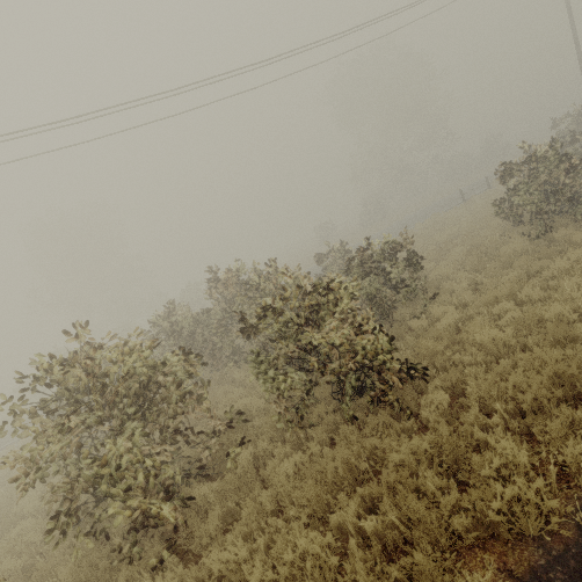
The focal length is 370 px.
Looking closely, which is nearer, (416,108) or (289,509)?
(289,509)

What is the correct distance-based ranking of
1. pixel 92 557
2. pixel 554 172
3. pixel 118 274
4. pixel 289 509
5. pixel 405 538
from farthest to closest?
pixel 118 274 > pixel 554 172 > pixel 92 557 > pixel 289 509 > pixel 405 538

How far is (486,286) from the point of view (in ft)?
32.2

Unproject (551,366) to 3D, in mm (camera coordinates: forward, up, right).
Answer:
(4869, -1022, 3493)

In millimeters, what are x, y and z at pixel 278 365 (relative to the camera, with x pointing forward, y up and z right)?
(6603, -1347, -212)

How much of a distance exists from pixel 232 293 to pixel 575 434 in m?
9.58

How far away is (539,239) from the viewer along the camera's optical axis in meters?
11.3

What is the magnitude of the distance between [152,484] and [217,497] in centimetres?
119

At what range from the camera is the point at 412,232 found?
78.4ft

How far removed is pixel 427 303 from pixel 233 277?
6120 millimetres

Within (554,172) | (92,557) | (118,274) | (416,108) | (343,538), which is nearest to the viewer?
(343,538)

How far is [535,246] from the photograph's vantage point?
1107 cm

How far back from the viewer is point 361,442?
5873mm

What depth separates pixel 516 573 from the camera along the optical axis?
343cm

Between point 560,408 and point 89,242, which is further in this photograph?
point 89,242

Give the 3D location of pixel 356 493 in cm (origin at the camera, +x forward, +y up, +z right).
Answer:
(492, -275, 89)

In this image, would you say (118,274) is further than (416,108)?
Yes

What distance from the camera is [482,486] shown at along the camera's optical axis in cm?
389

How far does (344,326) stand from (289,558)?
3292 mm

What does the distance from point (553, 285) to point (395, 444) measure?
589cm
